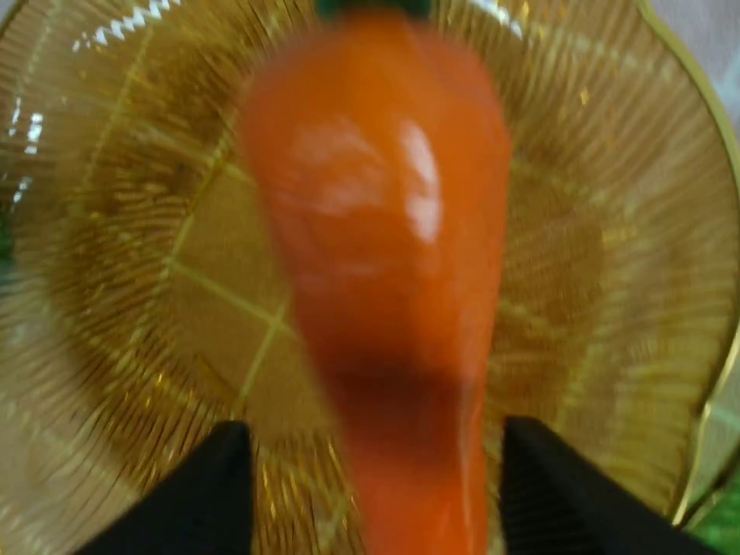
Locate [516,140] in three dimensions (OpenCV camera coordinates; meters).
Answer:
(0.044, -0.041, 0.211)

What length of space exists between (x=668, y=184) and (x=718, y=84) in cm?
4.1

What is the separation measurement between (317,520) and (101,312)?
4.26 inches

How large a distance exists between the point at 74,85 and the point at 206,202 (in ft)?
0.20

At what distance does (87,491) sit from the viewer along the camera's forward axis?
0.755 ft

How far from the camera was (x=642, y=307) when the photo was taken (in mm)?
188

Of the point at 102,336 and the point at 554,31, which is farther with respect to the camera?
the point at 102,336

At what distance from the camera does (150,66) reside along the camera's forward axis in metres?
0.25

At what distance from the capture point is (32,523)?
0.22m

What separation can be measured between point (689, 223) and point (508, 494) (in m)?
0.10

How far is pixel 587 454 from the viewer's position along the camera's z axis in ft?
0.62

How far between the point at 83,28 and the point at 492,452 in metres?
0.20

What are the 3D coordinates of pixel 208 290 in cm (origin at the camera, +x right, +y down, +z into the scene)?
(-5.8, 0.5, 24.7)

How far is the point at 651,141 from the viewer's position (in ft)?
0.60

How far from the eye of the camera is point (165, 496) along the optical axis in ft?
0.29

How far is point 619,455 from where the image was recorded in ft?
0.59

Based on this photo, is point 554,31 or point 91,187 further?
point 91,187

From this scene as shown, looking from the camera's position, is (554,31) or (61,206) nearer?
(554,31)

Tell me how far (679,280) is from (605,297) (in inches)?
0.94

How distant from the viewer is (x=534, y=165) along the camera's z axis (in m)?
0.21

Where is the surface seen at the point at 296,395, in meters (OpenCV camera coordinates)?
(-0.025, 0.039, 0.233)
